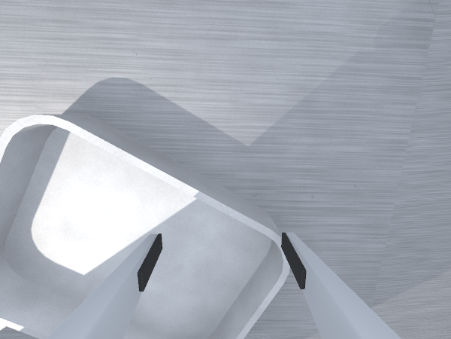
Are the gripper and the tray near (99,218) aligned to within 3 cm? True or false? false
Approach-axis distance from fingertips to pixel (232,38), please. (Unit: cm) 3.1 cm
move needed by the fingertips to reach pixel (379,145), gripper frame
(Unit: cm) 9.5 cm to the right, 4.4 cm up, 3.4 cm forward
Fingertips to pixel (411,154), what's the distance? (Unit: cm) 12.7 cm
What lateral offset separates pixel (232,38) from the gripper's fingertips? (Unit: cm) 0.6 cm to the right
